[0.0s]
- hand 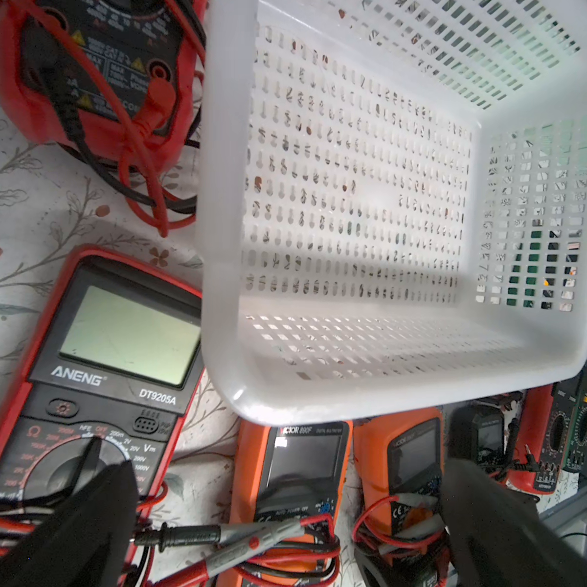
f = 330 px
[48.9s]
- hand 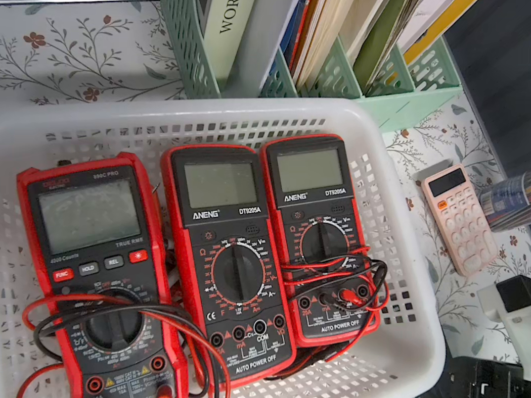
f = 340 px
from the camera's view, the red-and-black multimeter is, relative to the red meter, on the left.
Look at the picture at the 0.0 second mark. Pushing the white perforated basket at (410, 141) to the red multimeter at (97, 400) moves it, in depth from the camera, closer
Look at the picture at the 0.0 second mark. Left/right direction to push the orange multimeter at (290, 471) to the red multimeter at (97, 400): left.
